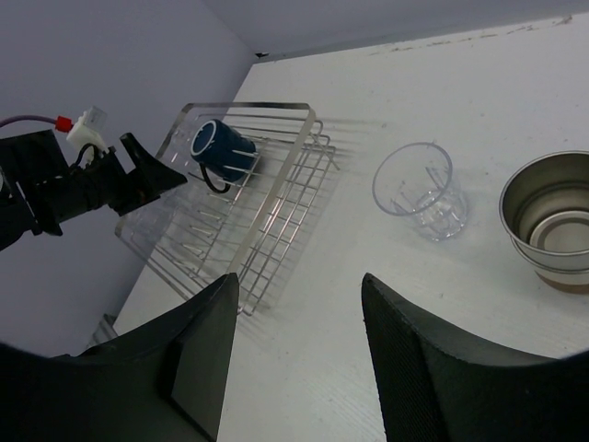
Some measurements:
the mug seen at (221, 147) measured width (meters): 0.11
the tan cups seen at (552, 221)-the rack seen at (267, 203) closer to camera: tan cups
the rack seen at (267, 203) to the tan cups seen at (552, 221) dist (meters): 0.30
